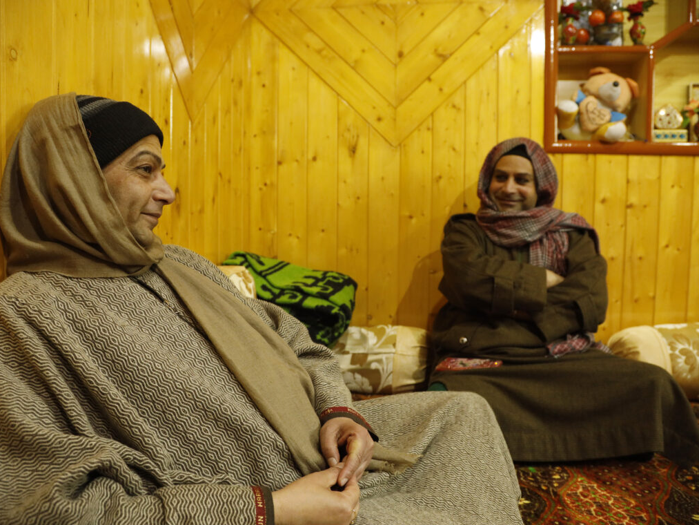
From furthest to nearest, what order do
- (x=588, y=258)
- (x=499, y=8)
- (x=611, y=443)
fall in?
(x=499, y=8) → (x=588, y=258) → (x=611, y=443)

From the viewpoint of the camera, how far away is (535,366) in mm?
2011

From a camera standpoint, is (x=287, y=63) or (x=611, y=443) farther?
(x=287, y=63)

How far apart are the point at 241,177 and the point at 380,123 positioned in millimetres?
759

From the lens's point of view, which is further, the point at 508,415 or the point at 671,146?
the point at 671,146

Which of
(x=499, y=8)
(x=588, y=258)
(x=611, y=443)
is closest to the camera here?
(x=611, y=443)

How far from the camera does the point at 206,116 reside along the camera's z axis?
2330mm

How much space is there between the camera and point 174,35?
196 centimetres

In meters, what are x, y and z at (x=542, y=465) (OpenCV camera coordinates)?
(0.66, 0.70, 1.89)

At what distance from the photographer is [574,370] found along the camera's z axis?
6.49 ft

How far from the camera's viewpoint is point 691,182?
2797 millimetres

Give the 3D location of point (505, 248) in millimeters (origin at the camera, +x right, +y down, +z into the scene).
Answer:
(663, -60, 2331)

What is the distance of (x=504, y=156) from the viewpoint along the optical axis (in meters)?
2.35

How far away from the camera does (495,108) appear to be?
109 inches

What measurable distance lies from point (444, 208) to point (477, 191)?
0.35 meters

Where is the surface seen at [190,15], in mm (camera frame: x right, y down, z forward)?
(-619, -962, 2129)

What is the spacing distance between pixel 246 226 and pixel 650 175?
81.9 inches

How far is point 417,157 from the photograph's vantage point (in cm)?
282

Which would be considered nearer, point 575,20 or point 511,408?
point 511,408

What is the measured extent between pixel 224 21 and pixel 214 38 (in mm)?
133

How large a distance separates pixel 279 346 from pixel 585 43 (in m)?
2.44

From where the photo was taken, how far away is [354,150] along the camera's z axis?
2821 mm

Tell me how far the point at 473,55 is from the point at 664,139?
1.06 m
